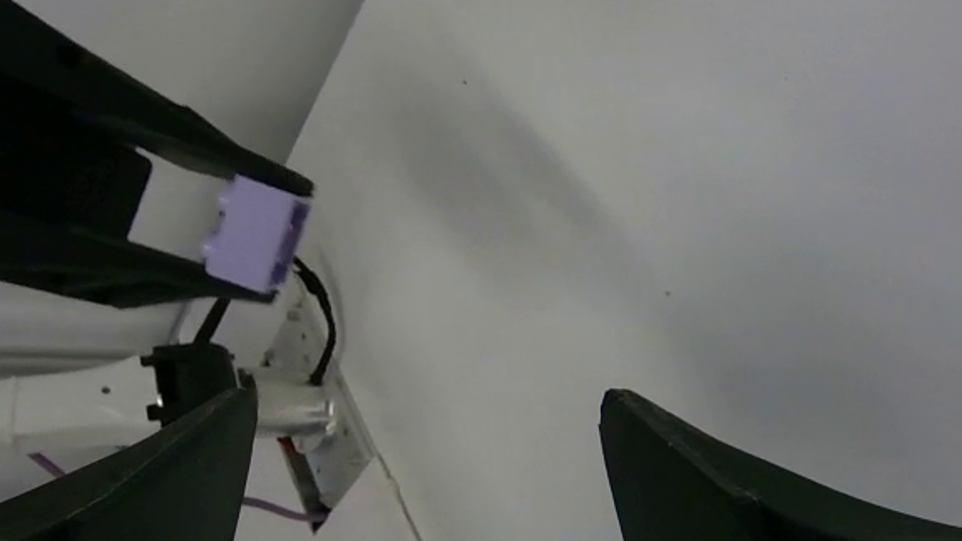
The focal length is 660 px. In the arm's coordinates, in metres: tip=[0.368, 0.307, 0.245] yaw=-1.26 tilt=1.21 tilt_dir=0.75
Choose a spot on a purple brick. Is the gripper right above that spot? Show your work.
Purple brick: pixel (260, 231)
Where the gripper would land: (825, 402)
Offset right in the picture ≈ -0.069 m
Offset up in the picture ≈ 0.053 m
Picture right, in the arm's axes = (cos(yaw), sin(yaw)) = (cos(-1.26), sin(-1.26)) = (0.306, -0.952)
Picture up, in the arm's axes = (-sin(yaw), cos(yaw)) = (0.952, 0.306)
Move = offset right × picture right + offset up × picture up = -0.069 × (0.306, -0.952) + 0.053 × (0.952, 0.306) = (0.029, 0.082) m
Target = tip + move = (0.368, 0.307) + (0.029, 0.082) = (0.397, 0.389) m
Length of the move = √(0.029² + 0.082²) = 0.087 m
Lined up (within 0.02 m)? 0.087 ≥ 0.02, so no
